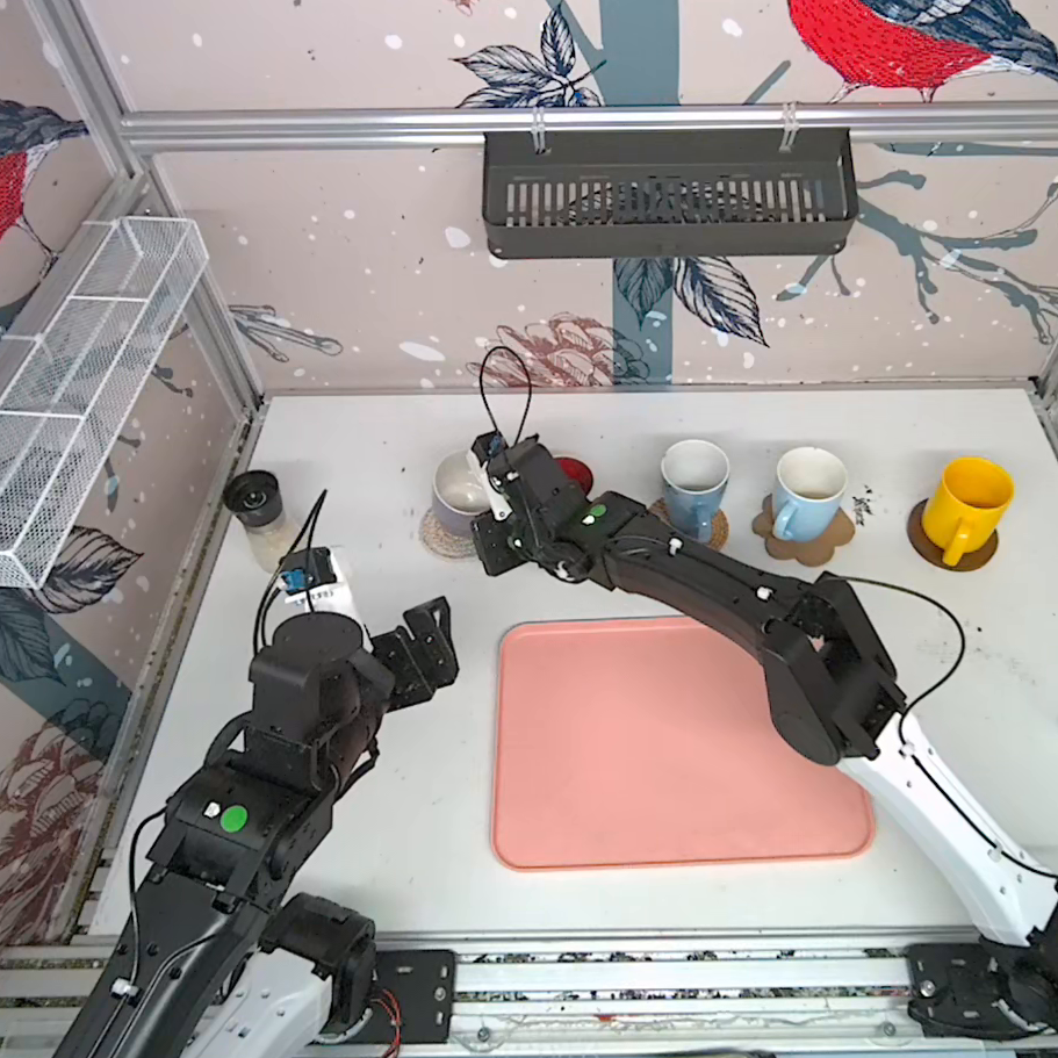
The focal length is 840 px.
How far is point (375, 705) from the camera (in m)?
0.624
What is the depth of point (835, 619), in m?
0.645
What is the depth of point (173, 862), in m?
0.490
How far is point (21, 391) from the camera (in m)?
0.758
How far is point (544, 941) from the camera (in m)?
0.781
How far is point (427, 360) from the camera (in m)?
1.233
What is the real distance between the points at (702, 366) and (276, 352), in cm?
62.1
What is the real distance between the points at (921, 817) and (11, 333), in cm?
89.9
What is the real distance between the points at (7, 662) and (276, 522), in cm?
28.7
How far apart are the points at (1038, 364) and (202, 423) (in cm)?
120.8
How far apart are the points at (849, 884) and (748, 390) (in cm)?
68.2
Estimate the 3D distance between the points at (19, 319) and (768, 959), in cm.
92.1
